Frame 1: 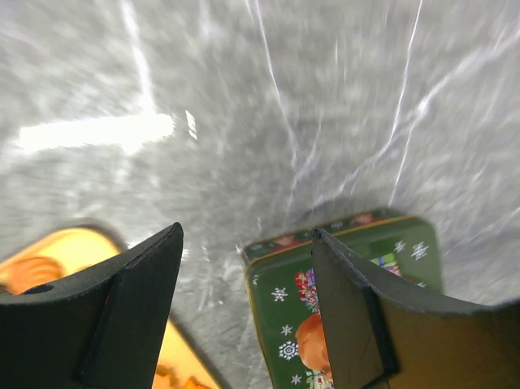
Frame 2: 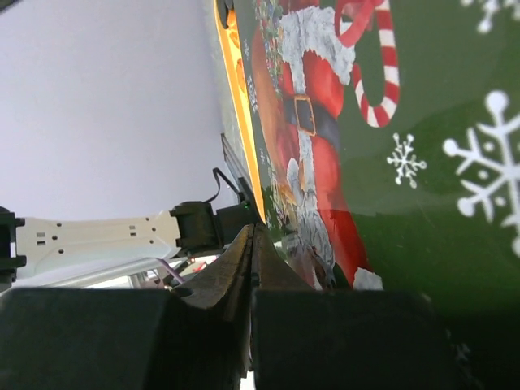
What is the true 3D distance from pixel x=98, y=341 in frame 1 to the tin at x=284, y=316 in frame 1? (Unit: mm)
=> 208 millimeters
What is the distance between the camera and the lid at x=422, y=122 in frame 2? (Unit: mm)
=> 46 millimeters
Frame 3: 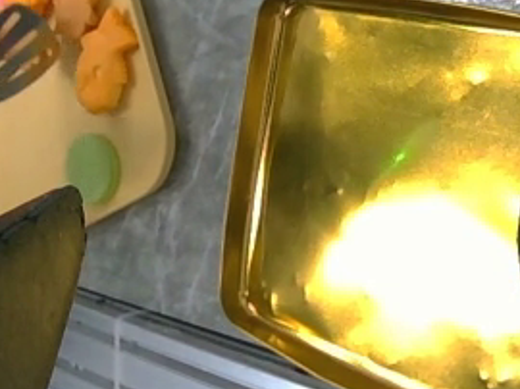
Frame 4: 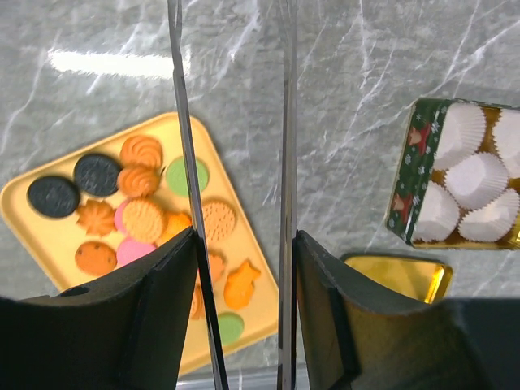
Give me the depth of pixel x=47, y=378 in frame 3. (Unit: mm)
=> 138 millimeters
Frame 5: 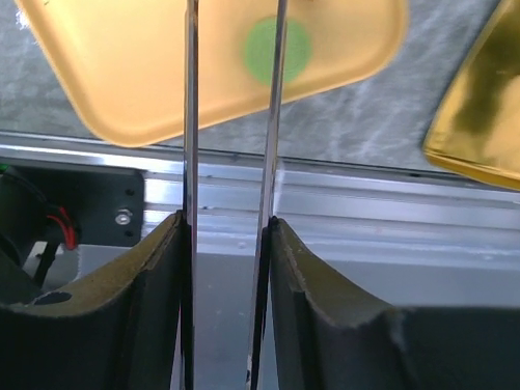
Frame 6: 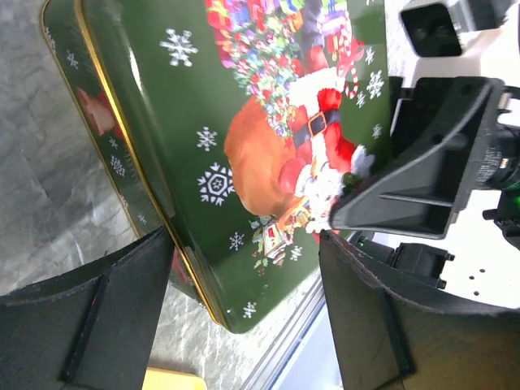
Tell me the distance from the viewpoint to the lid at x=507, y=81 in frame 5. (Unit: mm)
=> 300 millimeters
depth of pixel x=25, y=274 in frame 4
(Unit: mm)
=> 350 millimeters
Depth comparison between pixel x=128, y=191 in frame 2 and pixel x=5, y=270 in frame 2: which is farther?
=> pixel x=128, y=191 in frame 2
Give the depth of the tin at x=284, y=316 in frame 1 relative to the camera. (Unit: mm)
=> 263 millimeters
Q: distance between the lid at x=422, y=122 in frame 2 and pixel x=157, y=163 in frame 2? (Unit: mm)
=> 767 millimeters
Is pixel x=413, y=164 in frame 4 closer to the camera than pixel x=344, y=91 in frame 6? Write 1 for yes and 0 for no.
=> 0
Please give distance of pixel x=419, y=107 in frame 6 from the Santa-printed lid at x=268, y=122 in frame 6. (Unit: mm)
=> 141 millimeters
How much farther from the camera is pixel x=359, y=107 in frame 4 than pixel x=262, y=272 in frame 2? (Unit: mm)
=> 270 millimeters
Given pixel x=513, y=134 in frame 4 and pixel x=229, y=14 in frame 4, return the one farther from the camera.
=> pixel x=513, y=134 in frame 4
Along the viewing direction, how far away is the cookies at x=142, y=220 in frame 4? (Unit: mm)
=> 325 millimeters
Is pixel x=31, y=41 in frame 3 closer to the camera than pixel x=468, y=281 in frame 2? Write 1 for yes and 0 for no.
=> 0
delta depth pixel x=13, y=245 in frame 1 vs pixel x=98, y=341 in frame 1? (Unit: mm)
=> 198 millimeters
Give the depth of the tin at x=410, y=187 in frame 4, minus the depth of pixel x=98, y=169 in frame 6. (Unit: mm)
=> 206 millimeters
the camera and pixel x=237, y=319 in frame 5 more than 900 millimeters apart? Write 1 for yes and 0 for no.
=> 0
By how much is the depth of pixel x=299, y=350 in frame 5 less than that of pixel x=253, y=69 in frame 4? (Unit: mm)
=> 259 millimeters
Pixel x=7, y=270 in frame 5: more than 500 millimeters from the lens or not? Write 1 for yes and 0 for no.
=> 0
